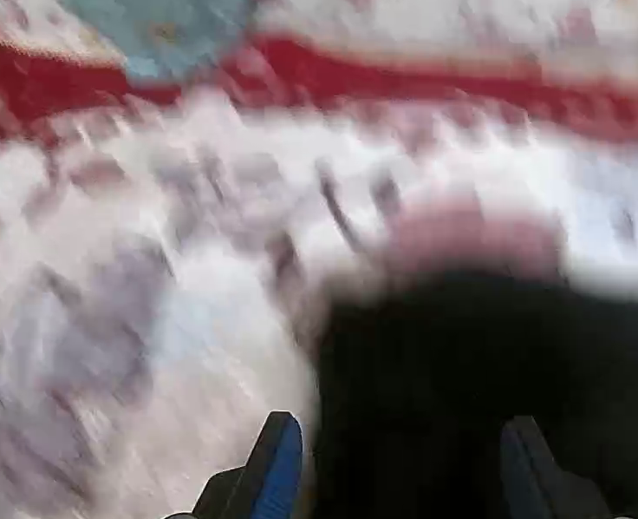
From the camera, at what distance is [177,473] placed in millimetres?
173

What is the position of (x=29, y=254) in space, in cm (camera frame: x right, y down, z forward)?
(-15.8, -0.6, 26.2)

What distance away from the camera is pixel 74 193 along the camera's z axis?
29.6cm

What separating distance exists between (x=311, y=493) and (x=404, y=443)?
0.036m

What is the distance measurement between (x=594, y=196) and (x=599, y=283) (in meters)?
0.071

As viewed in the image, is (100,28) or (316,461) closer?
(316,461)

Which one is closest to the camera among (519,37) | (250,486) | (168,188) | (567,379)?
(250,486)

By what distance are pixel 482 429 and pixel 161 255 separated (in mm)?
155

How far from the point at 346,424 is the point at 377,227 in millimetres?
103

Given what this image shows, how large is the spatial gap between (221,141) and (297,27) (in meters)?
0.179

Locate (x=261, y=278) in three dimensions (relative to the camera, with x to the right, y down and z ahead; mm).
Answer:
(-25, 8, 233)

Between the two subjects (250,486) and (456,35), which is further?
(456,35)

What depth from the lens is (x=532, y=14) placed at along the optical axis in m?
0.384

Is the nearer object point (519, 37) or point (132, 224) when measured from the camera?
point (132, 224)

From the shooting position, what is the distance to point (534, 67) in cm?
40.3

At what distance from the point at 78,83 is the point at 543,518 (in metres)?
0.471

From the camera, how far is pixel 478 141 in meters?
0.308

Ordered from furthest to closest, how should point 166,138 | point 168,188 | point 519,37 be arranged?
1. point 519,37
2. point 166,138
3. point 168,188

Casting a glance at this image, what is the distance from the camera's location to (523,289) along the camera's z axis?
21.9 centimetres

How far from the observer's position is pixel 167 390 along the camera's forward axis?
0.644 ft

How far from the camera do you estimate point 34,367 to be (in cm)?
20.8

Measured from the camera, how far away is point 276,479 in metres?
0.098

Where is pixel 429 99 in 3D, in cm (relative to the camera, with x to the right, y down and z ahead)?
(7.4, -11.1, 35.3)
